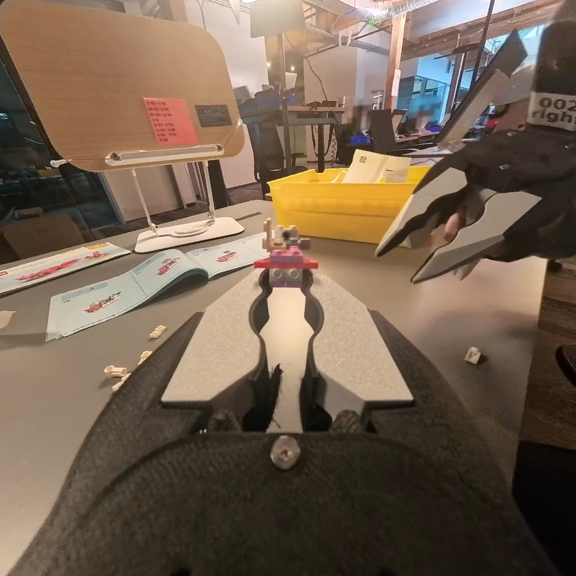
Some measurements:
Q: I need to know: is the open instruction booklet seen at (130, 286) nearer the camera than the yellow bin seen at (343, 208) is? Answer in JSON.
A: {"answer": true}
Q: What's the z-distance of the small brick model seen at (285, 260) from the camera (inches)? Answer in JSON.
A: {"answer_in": 4.5}
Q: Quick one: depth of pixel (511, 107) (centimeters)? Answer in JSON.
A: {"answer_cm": 148.4}
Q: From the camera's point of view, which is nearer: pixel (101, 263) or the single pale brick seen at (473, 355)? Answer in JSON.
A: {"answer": "single pale brick seen at (473, 355)"}
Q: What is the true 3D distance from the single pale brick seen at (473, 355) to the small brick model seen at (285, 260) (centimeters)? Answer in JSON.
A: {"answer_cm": 19.3}
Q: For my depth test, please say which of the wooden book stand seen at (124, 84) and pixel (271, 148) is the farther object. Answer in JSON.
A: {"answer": "pixel (271, 148)"}
